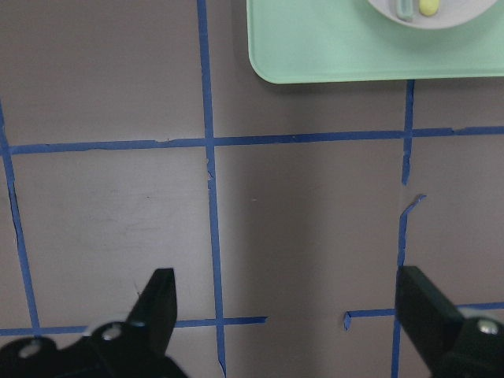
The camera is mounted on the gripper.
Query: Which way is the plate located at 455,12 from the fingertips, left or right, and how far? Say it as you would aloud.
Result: Twenty centimetres to the right.
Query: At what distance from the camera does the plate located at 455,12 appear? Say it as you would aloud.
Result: Forty-one centimetres.
